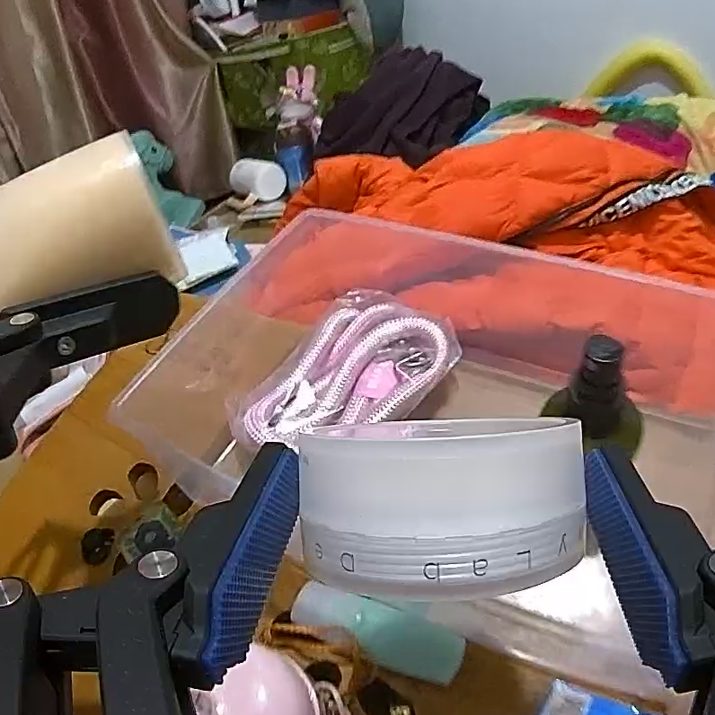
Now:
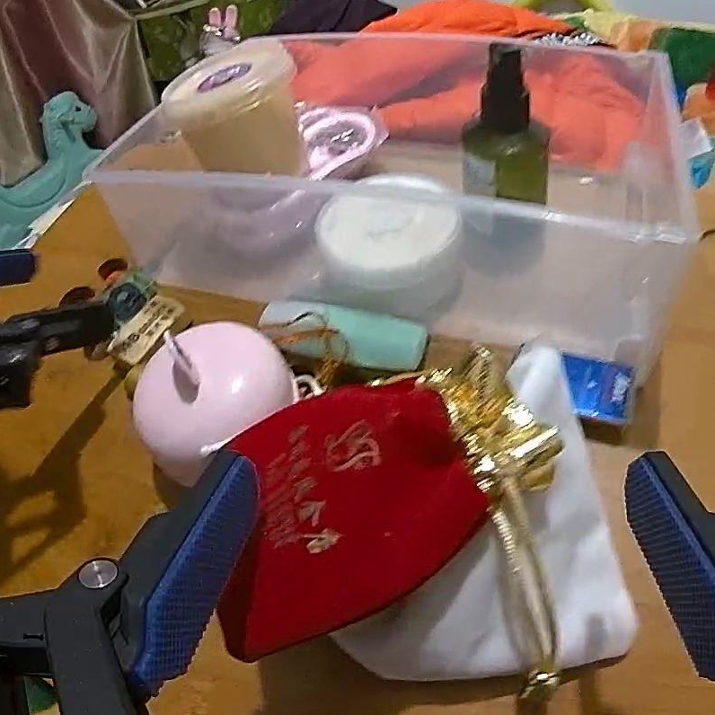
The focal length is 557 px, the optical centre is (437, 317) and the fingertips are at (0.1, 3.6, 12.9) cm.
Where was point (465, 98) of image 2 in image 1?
[544, 287]
